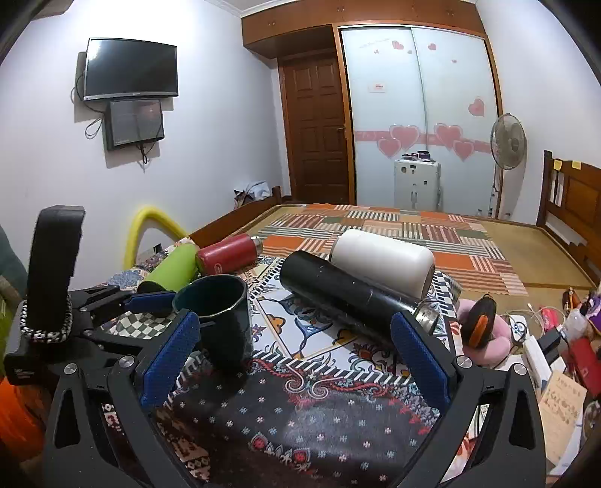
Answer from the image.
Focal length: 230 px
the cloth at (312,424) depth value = 155 mm.
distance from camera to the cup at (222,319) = 177 mm.
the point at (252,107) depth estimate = 2171 mm.
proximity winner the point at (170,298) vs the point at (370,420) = The point at (370,420).
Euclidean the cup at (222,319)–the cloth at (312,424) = 119 mm.
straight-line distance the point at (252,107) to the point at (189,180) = 1250 mm.
